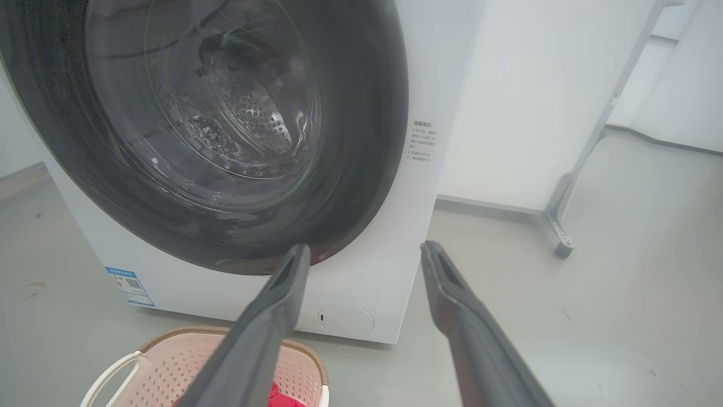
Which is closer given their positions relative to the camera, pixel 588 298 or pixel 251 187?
pixel 251 187

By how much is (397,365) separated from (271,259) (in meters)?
0.339

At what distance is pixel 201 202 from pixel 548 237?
1006 mm

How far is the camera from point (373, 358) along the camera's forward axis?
0.564 m

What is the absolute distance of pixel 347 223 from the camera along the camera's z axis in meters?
0.339

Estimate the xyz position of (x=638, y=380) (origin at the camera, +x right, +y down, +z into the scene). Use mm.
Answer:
(575, 322, 552)

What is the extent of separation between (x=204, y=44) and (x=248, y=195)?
19.6cm

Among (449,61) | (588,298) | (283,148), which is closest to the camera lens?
(449,61)

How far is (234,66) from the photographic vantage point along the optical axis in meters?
0.335

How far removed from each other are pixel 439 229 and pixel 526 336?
0.402 metres

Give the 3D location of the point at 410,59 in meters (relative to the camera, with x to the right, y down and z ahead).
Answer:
(0.048, -0.165, 0.275)

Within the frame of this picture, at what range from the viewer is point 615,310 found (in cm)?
69.4

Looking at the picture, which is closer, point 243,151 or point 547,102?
point 243,151

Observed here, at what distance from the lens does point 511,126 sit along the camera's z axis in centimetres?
83.1

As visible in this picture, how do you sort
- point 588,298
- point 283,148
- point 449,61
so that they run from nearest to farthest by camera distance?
1. point 449,61
2. point 283,148
3. point 588,298

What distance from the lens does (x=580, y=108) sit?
2.552ft

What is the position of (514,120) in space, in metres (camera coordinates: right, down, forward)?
(0.448, -0.310, 0.818)

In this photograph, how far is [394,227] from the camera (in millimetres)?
395

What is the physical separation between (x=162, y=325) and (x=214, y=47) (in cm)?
54.5

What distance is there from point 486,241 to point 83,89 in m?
0.953

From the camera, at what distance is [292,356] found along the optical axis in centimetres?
43.9

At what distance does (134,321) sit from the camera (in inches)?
22.70

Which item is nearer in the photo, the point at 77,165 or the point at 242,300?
the point at 77,165
